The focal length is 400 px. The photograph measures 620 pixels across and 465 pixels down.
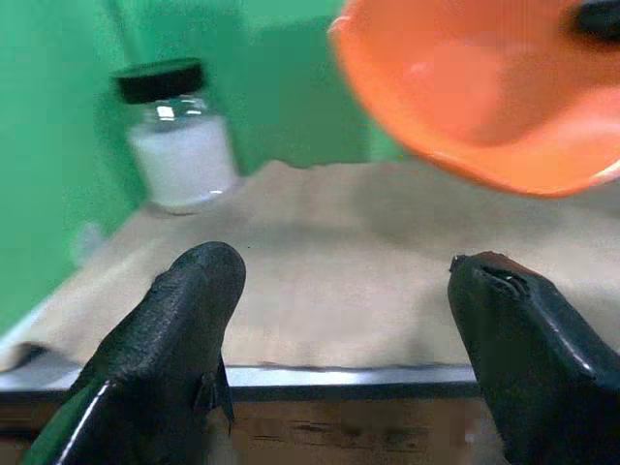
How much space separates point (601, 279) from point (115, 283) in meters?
0.403

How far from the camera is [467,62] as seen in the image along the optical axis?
263mm

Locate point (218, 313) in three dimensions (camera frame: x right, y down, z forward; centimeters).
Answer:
(-2.0, 1.7, 8.4)

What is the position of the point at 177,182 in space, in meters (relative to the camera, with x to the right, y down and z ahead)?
(-0.153, -0.056, 0.442)

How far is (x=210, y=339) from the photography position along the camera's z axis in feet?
0.256

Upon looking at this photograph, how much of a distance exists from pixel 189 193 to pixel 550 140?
358mm

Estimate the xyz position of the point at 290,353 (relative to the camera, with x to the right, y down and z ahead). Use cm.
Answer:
(-1.6, 8.3, 27.2)

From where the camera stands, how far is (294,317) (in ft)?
0.980

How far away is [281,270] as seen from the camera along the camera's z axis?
0.347 metres

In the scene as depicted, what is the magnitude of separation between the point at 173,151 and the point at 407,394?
336 millimetres

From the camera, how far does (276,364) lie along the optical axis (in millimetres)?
267

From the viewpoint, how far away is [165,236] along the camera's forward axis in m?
0.420

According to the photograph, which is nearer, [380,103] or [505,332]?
[505,332]

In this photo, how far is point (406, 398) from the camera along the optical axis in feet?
0.807

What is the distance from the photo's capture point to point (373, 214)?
41.0 cm

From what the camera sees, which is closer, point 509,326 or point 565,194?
point 509,326

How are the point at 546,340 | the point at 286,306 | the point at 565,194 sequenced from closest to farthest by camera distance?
the point at 546,340 → the point at 565,194 → the point at 286,306

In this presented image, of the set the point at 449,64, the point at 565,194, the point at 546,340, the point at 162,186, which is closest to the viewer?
the point at 546,340

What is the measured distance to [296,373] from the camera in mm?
260

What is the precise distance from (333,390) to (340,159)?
33.8 cm

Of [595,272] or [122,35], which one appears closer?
[595,272]

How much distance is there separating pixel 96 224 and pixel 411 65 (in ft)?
1.126

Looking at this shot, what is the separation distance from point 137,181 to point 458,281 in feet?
1.493
